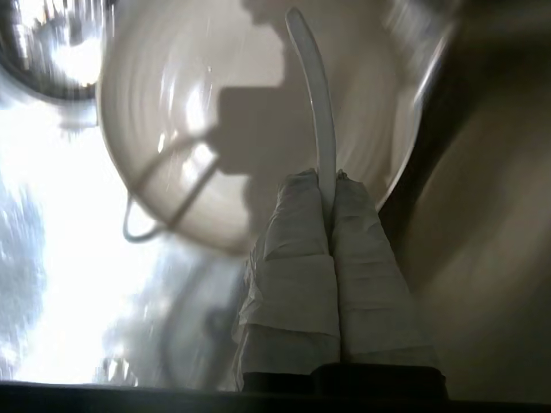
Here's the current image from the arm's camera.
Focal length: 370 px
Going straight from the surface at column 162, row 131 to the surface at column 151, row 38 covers 2 in.
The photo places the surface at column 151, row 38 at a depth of 9 in.
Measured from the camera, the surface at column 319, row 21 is 9 in away.
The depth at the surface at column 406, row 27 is 10 in.
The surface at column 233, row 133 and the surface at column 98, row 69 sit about 4 in from each other.
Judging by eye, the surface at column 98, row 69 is 9 in from the camera.
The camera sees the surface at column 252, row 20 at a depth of 9 in.
